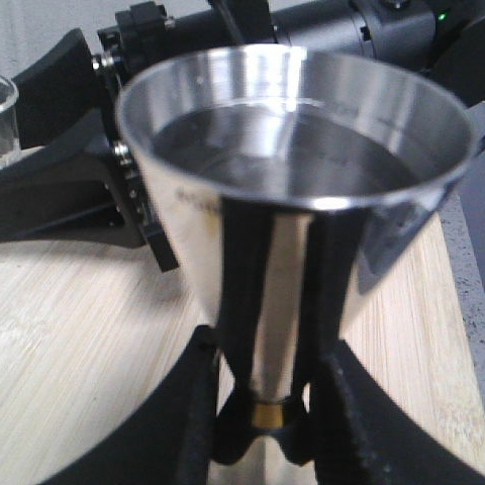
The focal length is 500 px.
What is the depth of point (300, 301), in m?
0.076
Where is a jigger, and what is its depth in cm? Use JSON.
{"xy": [294, 164], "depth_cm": 10.3}
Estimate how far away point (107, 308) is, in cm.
21.0
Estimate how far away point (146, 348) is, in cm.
19.7
